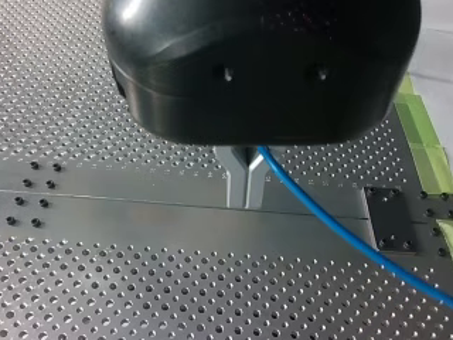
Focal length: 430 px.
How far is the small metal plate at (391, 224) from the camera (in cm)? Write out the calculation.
Real size ≈ 8.4 cm
Opposite edges: (381, 189), (398, 251)
Apparent size = √((398 − 381)² + (251 − 189)²) = 64 px
Depth = focal length × real size ÷ apparent size = 430 × 8.4 ÷ 64 = 56.4 cm
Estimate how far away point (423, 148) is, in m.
0.651
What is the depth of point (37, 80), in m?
0.680
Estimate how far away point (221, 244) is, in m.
0.504
